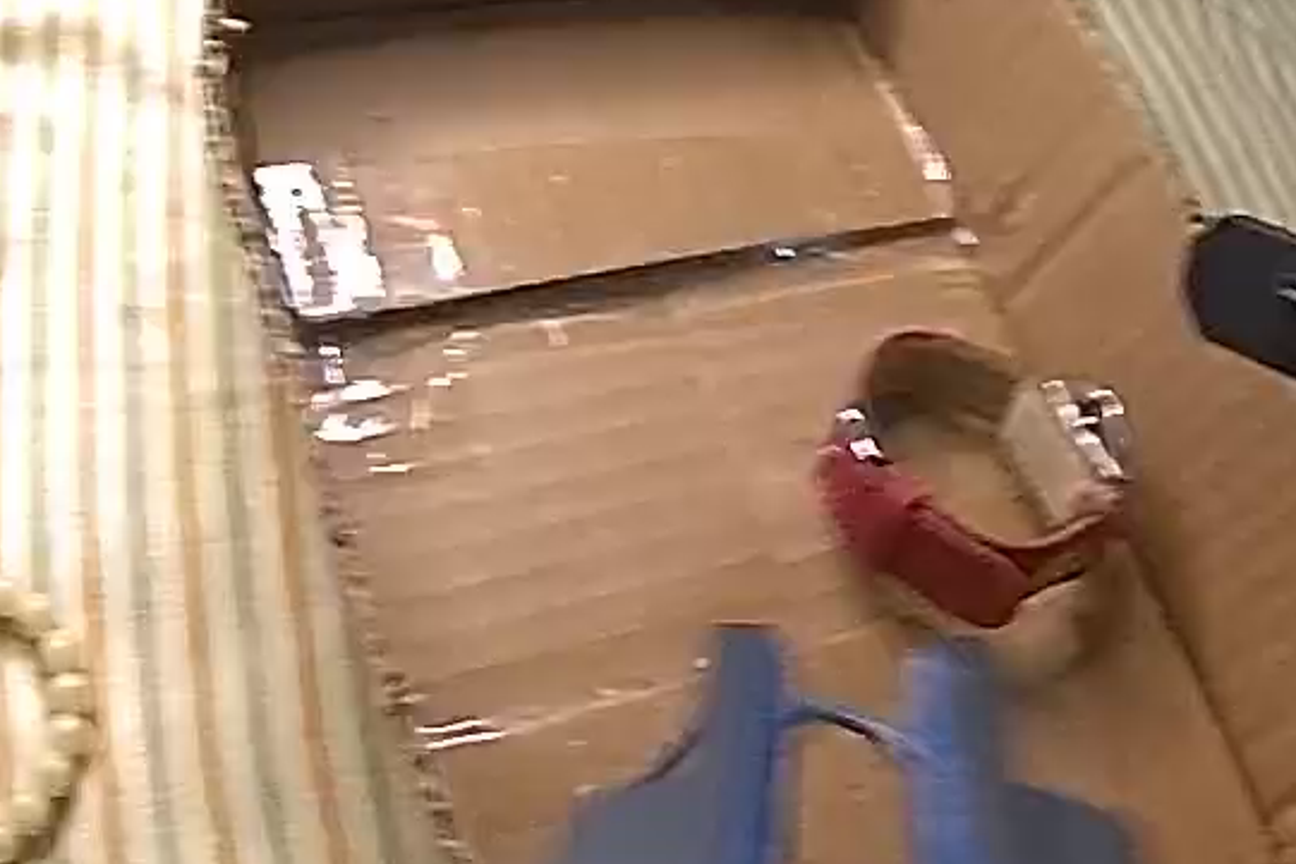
the red-strap watch width estimate (cm): 6.1
the red-strap watch distance from viewpoint (cm): 29.4
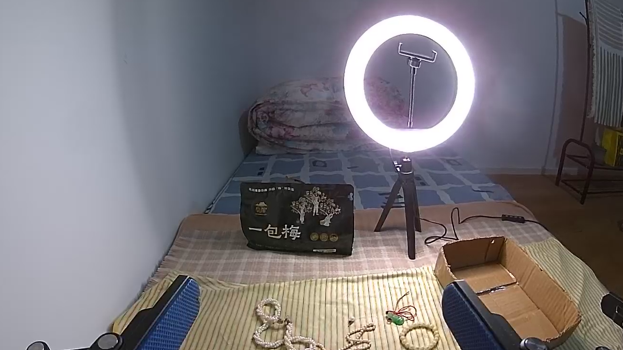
the black printed bag width estimate (cm): 14.4
the black printed bag distance from viewpoint (cm): 59.8
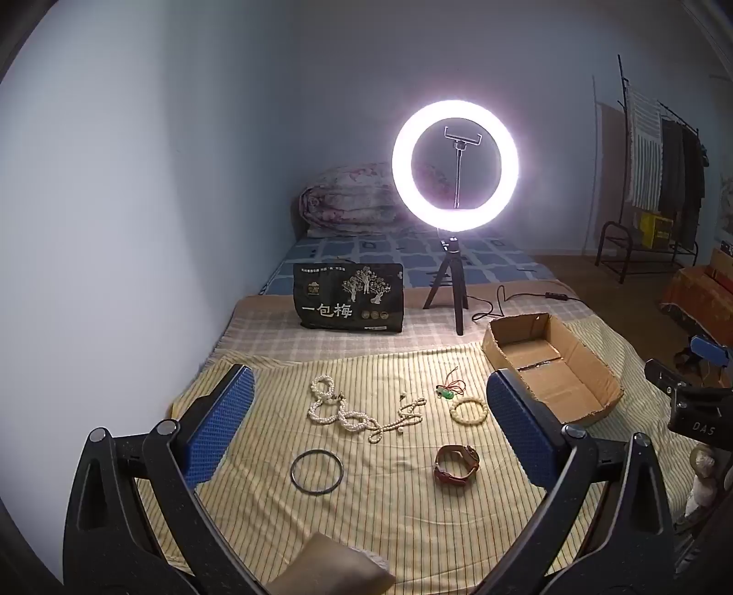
the black printed bag distance from viewpoint (cm): 59.5
